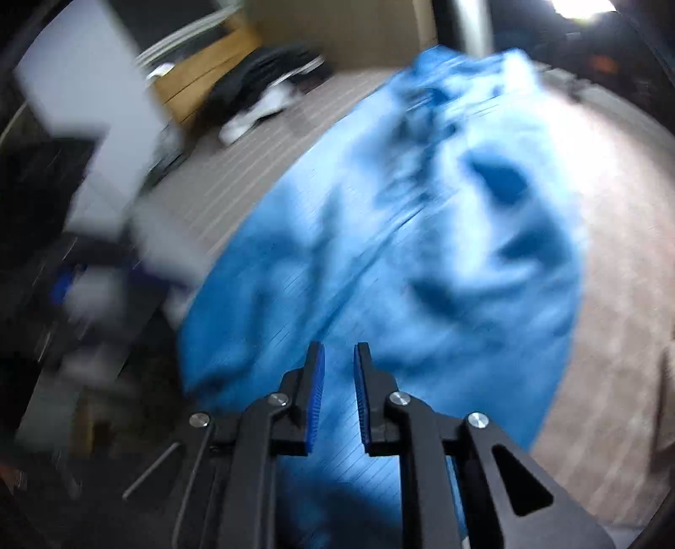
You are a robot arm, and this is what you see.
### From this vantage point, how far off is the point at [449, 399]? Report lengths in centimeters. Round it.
It's roughly 12 centimeters from the lens.

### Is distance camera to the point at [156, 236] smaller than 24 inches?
yes

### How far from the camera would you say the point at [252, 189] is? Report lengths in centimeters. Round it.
Somewhere near 33 centimeters.

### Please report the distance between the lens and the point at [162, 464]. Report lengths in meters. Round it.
The camera is 0.05 meters from the point at [162, 464].

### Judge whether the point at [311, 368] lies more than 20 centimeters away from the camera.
no

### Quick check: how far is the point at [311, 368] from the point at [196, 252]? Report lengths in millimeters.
Just about 286 millimeters.

